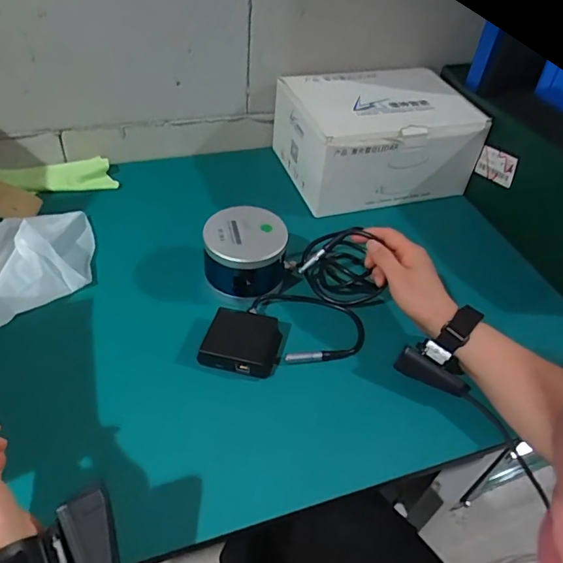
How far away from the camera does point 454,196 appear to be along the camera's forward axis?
2.563ft

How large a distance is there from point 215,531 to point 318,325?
0.25 meters

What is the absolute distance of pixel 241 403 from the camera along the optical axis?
0.50 m

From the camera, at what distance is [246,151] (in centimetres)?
85.7

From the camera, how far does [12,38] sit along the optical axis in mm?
641

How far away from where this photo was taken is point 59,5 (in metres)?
0.65

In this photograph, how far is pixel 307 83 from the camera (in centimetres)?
76.6

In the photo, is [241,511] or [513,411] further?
[513,411]

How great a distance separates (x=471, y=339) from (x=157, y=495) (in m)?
0.34

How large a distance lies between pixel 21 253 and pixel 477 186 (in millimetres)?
653

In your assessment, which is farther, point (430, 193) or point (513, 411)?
point (430, 193)

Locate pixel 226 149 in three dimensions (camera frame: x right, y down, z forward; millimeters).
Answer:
(-97, -236, 861)

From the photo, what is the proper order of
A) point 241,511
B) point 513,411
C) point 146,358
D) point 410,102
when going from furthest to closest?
point 410,102 → point 146,358 → point 513,411 → point 241,511

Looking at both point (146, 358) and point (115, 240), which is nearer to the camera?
point (146, 358)

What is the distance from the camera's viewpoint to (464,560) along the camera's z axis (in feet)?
3.73

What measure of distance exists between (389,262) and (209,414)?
25.4cm

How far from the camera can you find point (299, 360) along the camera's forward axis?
0.53m

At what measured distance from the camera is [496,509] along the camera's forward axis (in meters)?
1.16

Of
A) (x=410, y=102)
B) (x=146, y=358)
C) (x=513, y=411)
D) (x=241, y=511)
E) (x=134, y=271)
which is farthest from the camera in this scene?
(x=410, y=102)

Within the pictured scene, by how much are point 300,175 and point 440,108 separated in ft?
0.75

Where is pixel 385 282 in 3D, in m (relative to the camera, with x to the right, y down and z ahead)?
(0.119, 0.001, 0.552)

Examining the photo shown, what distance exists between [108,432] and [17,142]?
20.15 inches

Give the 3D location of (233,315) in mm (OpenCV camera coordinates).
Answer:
(-54, 39, 546)
